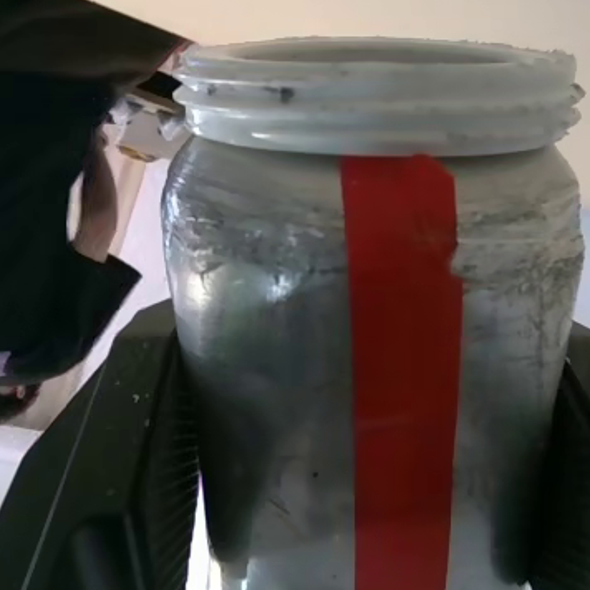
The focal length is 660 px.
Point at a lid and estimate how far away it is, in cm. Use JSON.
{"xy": [289, 95], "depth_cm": 6.1}
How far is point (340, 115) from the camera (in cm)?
6.0
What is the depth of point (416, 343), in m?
0.061
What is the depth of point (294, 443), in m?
0.067
